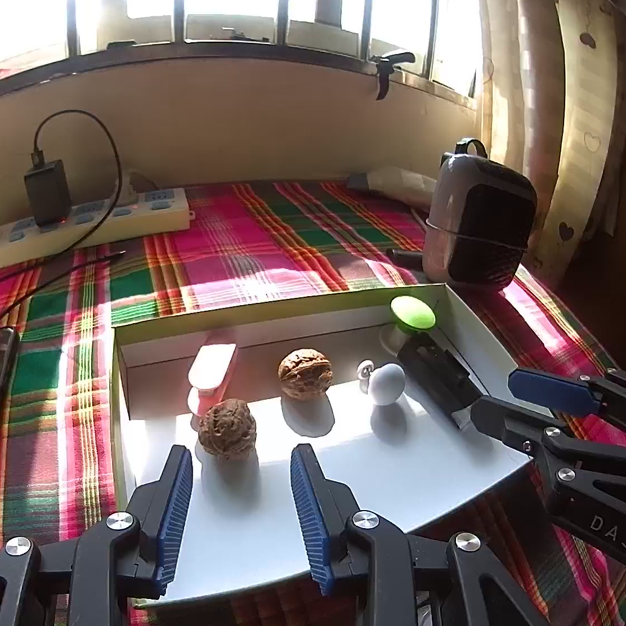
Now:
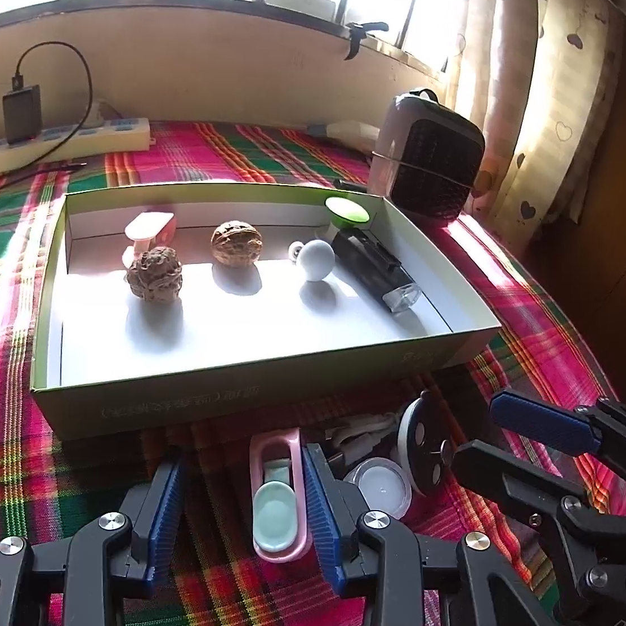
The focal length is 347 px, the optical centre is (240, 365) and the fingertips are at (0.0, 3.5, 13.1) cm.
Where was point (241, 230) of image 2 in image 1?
[310, 364]
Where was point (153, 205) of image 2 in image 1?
[212, 330]
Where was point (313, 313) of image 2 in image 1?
[386, 446]
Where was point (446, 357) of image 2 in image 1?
[515, 488]
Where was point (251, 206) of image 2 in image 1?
[314, 317]
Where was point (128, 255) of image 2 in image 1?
[193, 399]
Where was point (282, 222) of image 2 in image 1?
[345, 328]
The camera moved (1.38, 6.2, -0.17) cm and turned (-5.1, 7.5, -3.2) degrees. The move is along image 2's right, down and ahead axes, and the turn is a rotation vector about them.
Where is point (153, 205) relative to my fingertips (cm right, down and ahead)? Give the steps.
Same point in image 1: (212, 330)
Lens distortion: too large to triangulate
Estimated depth ≈ 20.0 cm
Right of the camera ≈ -5.5 cm
Down from the camera ≈ -10.2 cm
From the fingertips = (right, down, depth) - fingertips = (-5.5, -10.2, 20.0) - (0.0, 3.5, 13.1) = (-5.5, -13.7, 6.9) cm
Between the fingers? no
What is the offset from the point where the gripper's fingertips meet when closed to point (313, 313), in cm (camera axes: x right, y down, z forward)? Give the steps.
Same point in image 1: (386, 446)
Lens distortion: too large to triangulate
Estimated depth ≈ 19.1 cm
Right of the camera = (x - centre x) * depth / focal length = (313 - 240) * 19.1 / 347 = 4.0 cm
Down from the camera = (y - centre y) * depth / focal length = (313 - 365) * 19.1 / 347 = -2.9 cm
From the fingertips = (right, down, depth) - fingertips = (4.0, -2.9, 19.1) - (0.0, 3.5, 13.1) = (4.0, -6.4, 6.0) cm
Between the fingers? no
